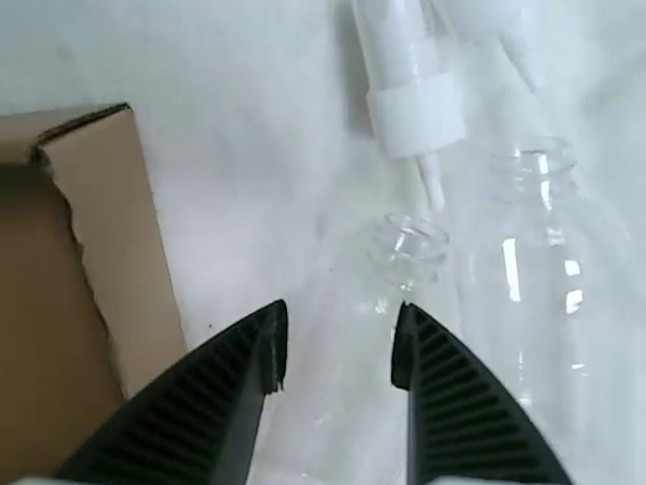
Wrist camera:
1. Camera distance of point (x=430, y=411)?
10.0 cm
2. distance from camera to point (x=501, y=241)?
18.2 cm
3. Looking at this photo, would you say point (x=297, y=146) is nearer to the camera than point (x=391, y=397)?
Yes
4. the depth at point (x=171, y=233)?
18.6 cm
5. Is point (x=333, y=356) nearer than 10 cm to the camera or not?
No
6. camera to point (x=323, y=160) distance pls
17.7 cm
7. Any idea how far point (x=297, y=146) is from point (x=391, y=397)?
9.5 cm
8. For the log: distance between point (x=171, y=233) and point (x=501, y=241)?
10.8 cm
